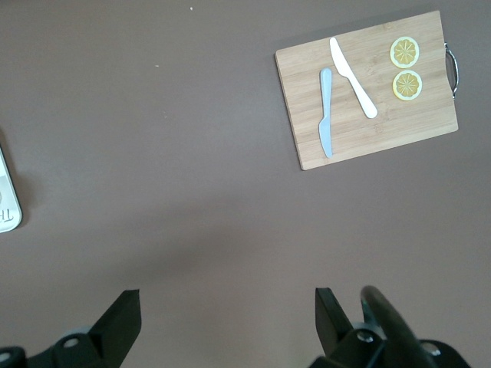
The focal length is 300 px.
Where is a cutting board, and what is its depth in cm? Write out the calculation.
Position in the image: (401, 123)
Edges: (288, 110), (446, 71)
Size in the image = √((446 - 288)² + (110 - 71)²) = 163 px
Physical size ≈ 32.9 cm
Distance from the camera = focal length × physical size / size in the image = 300 × 32.9 / 163 = 60.6 cm
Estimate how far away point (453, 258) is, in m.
0.646
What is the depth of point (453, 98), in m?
0.598
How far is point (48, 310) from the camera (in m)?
0.625
